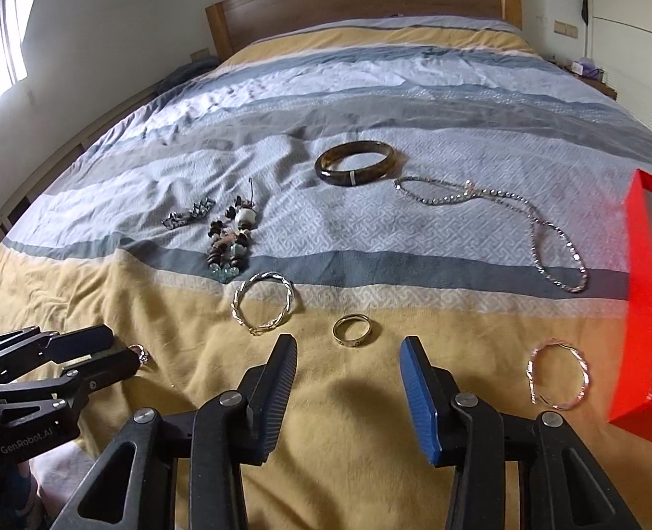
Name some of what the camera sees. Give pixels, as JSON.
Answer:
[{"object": "twisted silver bangle", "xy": [264, 304]}, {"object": "wooden headboard", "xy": [361, 0]}, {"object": "silver chain", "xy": [542, 233]}, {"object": "dark bangle", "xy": [355, 162]}, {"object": "gold ring", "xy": [353, 330]}, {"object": "red tray", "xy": [640, 286]}]

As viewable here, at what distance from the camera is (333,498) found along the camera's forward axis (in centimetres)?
9.3

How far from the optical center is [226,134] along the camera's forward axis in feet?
1.311

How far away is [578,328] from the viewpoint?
0.371ft

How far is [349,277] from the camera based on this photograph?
17.0 cm

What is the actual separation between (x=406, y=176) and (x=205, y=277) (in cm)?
17.2

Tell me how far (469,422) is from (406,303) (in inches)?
3.54

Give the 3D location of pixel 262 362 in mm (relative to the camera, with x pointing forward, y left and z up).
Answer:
(146, 34, -50)

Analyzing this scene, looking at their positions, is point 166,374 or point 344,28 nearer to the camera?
point 166,374

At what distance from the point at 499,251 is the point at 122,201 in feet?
1.405

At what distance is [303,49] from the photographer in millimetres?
1032

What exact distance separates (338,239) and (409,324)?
7.7 cm

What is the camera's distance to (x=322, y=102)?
0.426m

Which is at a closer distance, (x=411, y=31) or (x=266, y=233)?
(x=266, y=233)

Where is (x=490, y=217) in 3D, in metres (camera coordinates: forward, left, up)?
(0.177, -0.111, 0.033)

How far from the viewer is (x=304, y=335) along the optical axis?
0.152 metres

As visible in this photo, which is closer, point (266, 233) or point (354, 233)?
point (354, 233)

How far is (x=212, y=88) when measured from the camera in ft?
2.923
